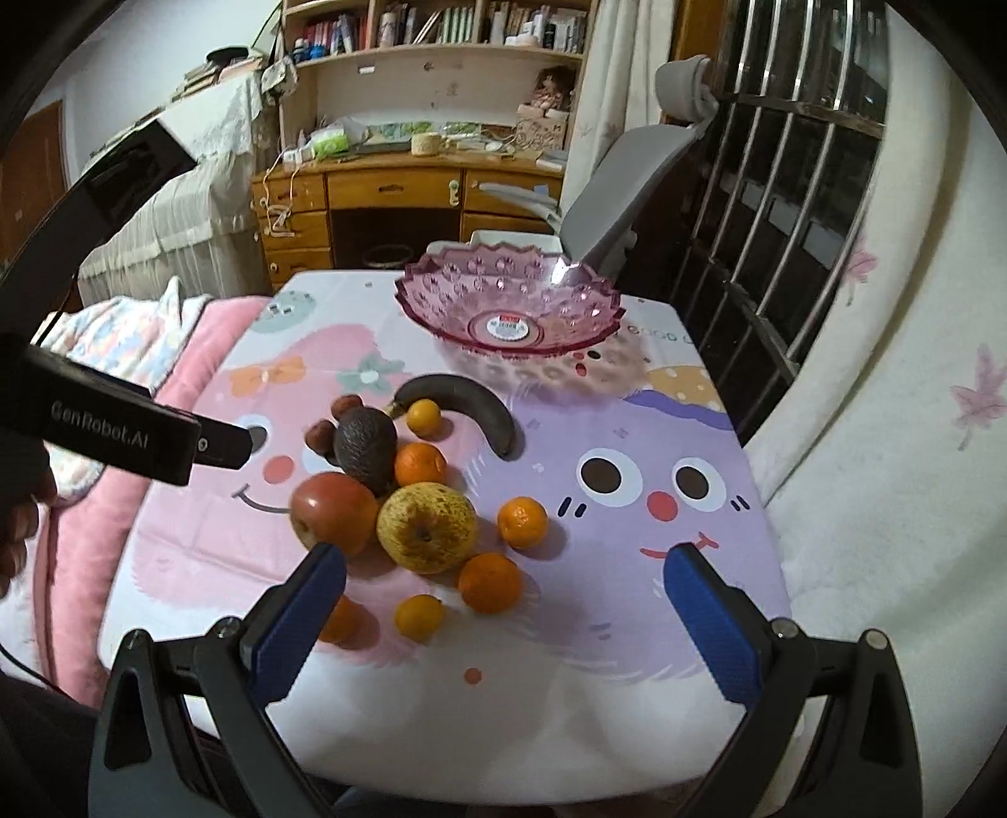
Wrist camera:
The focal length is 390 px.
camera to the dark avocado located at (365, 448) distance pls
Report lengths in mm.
~299 mm

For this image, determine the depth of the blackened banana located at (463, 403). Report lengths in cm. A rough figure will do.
~38 cm

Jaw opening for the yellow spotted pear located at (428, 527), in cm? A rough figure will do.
~7 cm

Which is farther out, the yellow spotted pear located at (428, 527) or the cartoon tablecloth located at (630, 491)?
The cartoon tablecloth

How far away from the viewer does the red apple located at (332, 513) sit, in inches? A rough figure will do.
~10 in

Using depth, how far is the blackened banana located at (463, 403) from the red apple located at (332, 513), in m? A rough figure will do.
~0.18 m

